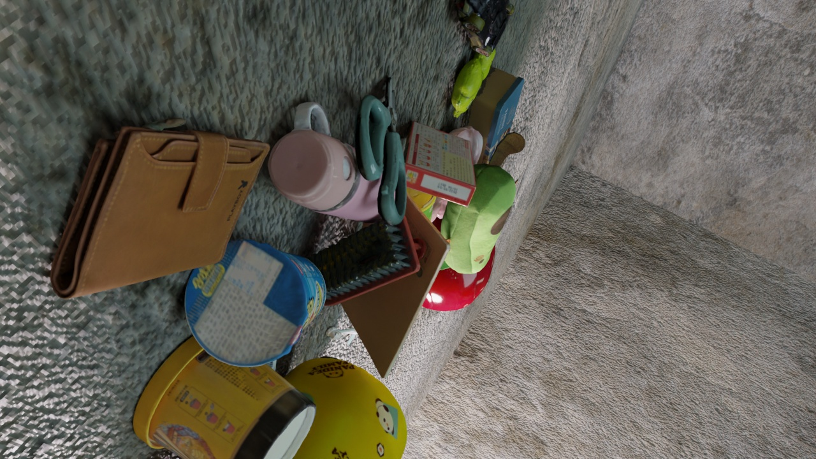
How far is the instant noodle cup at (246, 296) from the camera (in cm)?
49.8
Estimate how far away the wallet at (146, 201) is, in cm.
36.8
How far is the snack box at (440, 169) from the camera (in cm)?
65.4
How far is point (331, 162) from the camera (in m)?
0.508
